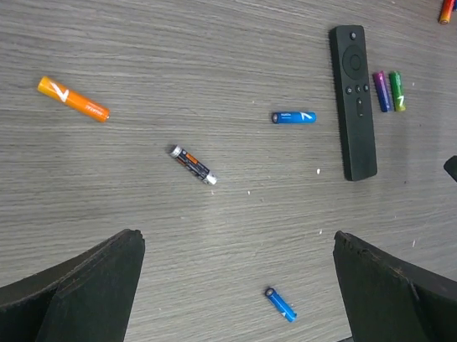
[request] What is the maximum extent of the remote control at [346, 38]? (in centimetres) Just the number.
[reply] 14.8
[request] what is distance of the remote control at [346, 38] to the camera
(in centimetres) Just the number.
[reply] 30.8
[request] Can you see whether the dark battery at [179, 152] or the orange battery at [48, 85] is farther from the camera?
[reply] dark battery
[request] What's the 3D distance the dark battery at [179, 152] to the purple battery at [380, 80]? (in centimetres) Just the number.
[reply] 23.1
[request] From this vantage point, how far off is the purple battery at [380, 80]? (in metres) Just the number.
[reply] 0.342
